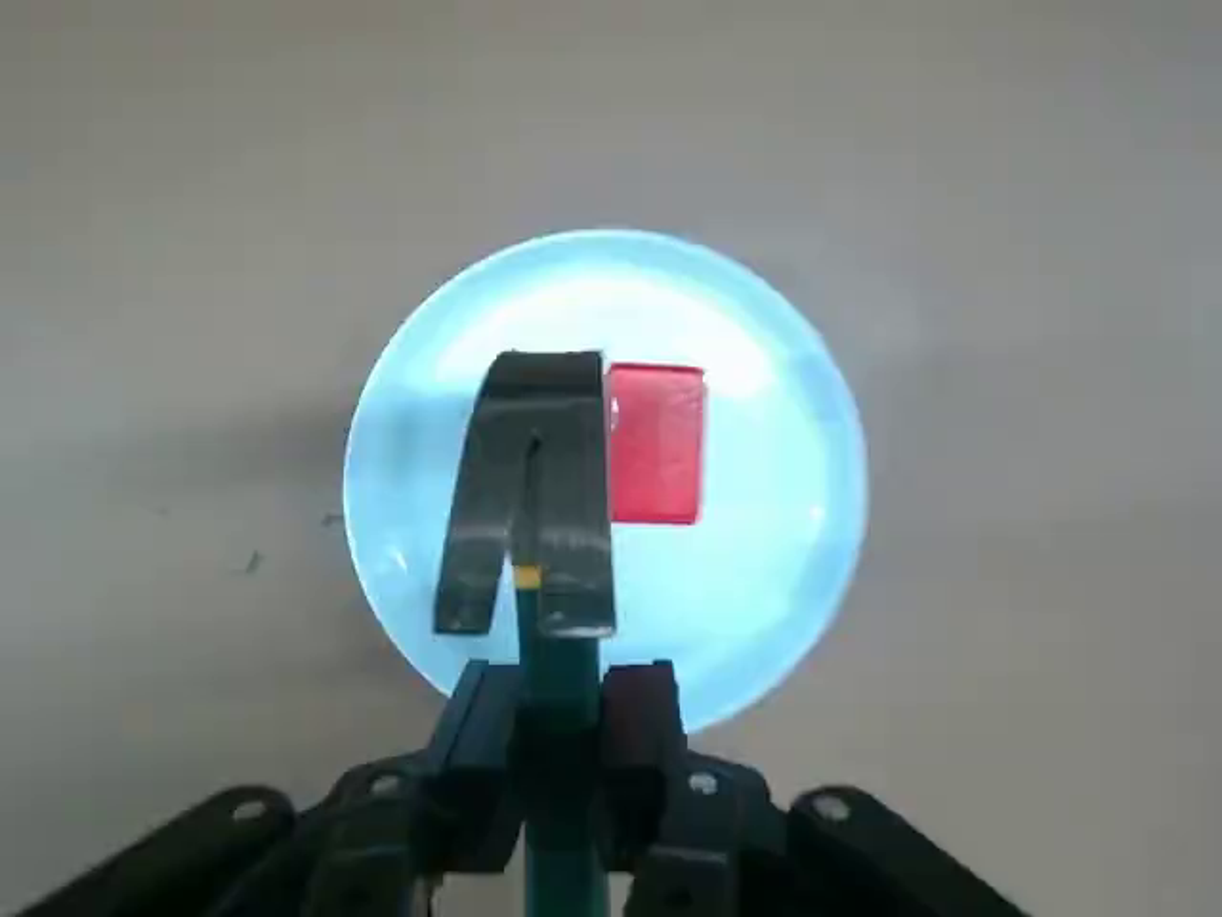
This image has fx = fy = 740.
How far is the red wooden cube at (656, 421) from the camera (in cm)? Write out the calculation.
Physical size: about 5.1 cm
Opposite edges: (656, 363), (656, 524)
Size in the image = 524 - 363 = 161 px
Distance from the camera = focal length * physical size / size in the image = 740 * 5.1 / 161 = 23.4 cm
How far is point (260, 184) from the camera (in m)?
0.267
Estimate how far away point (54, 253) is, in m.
0.264
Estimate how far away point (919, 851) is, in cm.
9.0
